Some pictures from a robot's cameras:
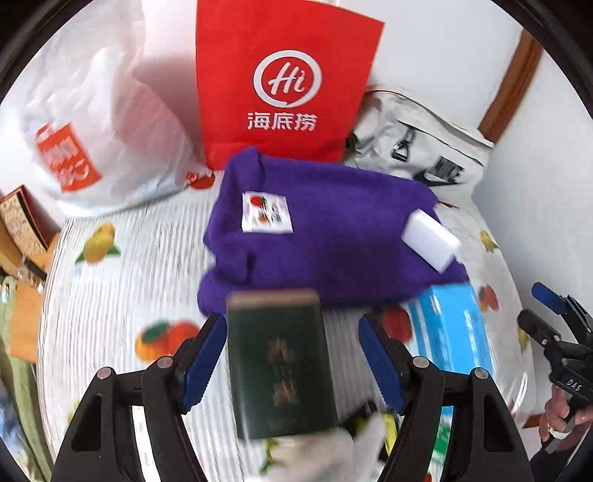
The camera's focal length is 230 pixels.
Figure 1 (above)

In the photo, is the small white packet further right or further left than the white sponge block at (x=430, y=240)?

left

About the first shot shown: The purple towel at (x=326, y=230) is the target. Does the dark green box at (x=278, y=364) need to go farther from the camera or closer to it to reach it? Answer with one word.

farther

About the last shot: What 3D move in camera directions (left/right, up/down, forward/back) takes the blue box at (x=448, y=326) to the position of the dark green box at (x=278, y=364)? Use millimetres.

left by 182, then down by 2, then back by 44

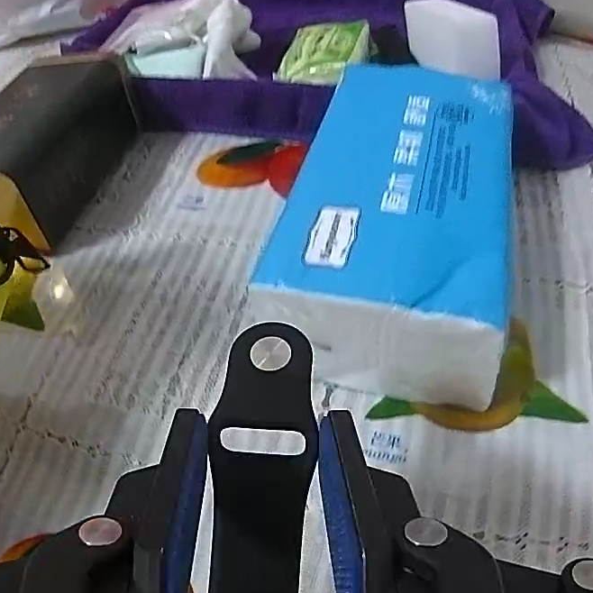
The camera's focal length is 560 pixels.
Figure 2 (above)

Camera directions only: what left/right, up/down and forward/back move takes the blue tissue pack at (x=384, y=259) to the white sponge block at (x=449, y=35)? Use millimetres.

right by 69, then up by 138, then forward by 110

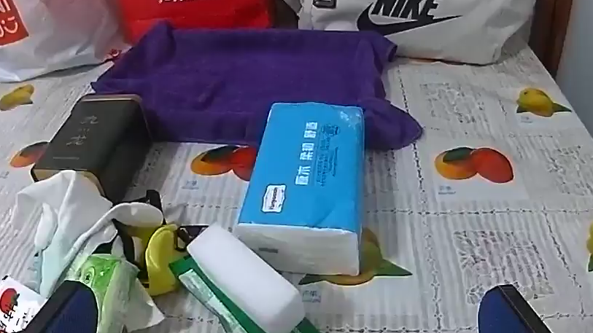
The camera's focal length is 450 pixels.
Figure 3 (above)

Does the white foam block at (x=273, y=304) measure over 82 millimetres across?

nope

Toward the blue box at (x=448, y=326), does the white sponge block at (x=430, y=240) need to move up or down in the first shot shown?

down

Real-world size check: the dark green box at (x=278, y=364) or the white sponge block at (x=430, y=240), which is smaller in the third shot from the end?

white sponge block

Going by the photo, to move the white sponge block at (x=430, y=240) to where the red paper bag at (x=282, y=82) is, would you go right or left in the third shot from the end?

left

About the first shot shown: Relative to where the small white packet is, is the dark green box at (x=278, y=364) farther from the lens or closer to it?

closer

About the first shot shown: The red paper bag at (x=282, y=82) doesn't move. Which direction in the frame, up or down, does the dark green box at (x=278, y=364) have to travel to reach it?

up

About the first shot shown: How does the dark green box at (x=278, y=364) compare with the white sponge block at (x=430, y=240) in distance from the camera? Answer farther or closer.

closer

